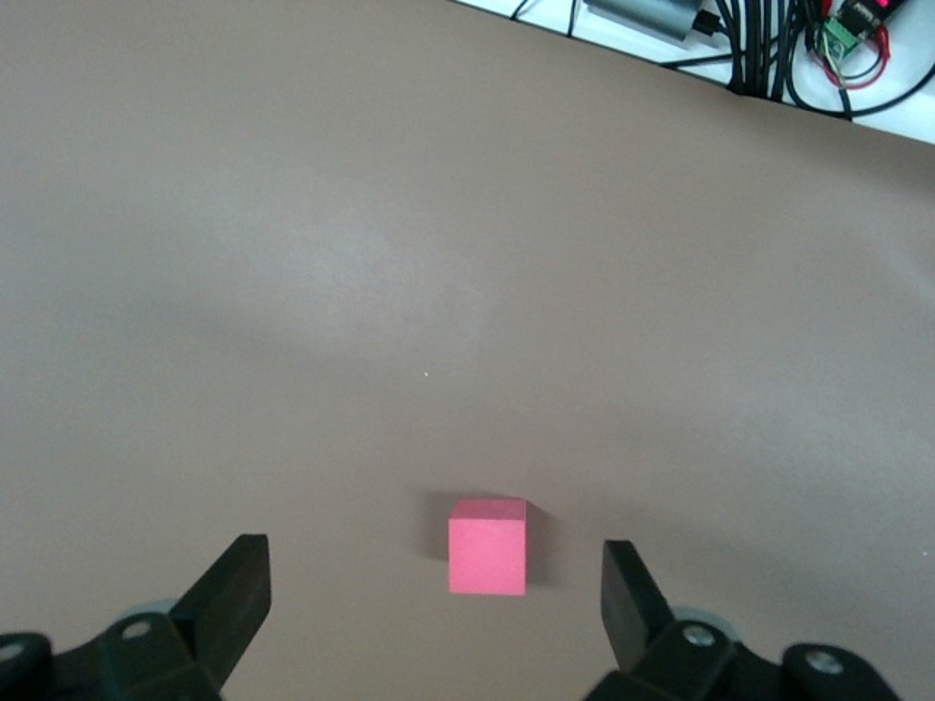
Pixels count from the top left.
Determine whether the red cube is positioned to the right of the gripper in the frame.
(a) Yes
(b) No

(a) Yes

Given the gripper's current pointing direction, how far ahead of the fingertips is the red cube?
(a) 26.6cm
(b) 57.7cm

(a) 26.6cm

